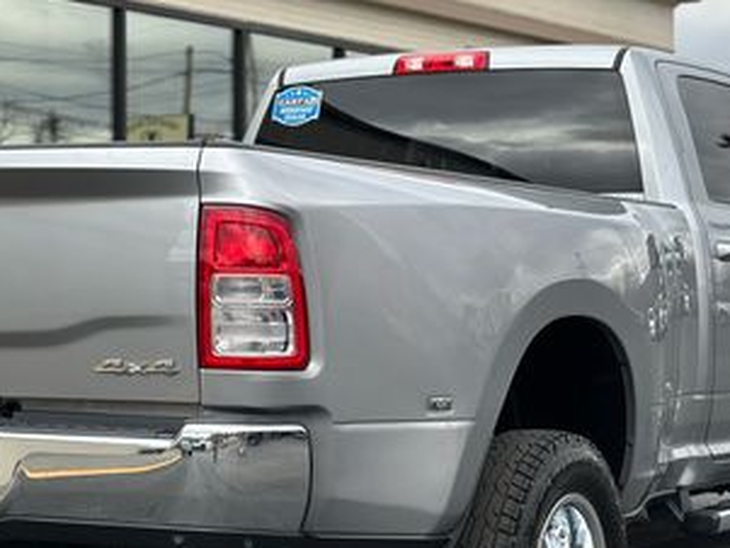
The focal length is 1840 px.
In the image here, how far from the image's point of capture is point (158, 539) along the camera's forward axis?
4.36 meters

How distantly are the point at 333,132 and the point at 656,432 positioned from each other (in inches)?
69.8

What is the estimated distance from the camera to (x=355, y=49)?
17283 millimetres

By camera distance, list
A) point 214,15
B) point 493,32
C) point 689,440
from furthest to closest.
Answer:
point 493,32
point 214,15
point 689,440

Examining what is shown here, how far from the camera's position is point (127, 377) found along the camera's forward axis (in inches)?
171

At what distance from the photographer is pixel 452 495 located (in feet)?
15.1

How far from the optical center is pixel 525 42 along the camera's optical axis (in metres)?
19.5

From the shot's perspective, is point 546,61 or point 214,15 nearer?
point 546,61

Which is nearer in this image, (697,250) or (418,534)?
(418,534)

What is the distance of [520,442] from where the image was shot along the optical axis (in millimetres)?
5046

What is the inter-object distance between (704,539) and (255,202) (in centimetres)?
492

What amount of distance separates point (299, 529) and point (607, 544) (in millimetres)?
1323

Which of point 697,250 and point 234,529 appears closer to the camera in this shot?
point 234,529

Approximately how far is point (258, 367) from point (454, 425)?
0.63m

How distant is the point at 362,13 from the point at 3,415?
1315 centimetres

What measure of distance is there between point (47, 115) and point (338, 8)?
13.0 feet

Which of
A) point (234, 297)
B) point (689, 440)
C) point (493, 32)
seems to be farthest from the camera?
point (493, 32)

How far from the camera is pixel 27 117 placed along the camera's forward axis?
13724 millimetres

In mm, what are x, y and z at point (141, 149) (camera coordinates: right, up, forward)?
(-532, 298, 4390)

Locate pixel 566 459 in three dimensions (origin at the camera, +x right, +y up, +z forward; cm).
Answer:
(55, -51, 510)

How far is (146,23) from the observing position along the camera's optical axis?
48.4ft

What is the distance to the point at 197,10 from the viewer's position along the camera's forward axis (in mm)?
15201

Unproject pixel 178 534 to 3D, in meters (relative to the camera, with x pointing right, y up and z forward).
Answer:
(-0.44, -0.61, 4.33)
